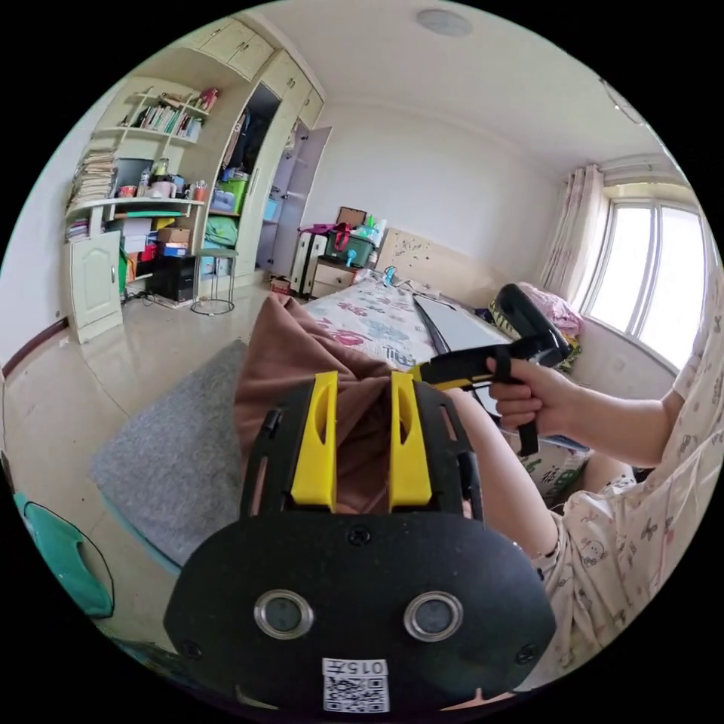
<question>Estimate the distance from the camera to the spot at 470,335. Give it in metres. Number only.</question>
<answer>1.09</answer>
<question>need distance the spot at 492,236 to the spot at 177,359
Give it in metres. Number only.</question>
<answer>3.76</answer>
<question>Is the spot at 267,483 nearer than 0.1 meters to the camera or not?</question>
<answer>yes</answer>
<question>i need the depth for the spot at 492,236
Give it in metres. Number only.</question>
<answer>2.32</answer>
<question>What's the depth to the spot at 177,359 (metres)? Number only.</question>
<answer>1.06</answer>
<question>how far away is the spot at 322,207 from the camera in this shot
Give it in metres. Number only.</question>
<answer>2.44</answer>
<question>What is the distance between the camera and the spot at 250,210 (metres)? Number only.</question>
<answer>1.93</answer>
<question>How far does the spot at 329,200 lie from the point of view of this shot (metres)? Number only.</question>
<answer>2.39</answer>
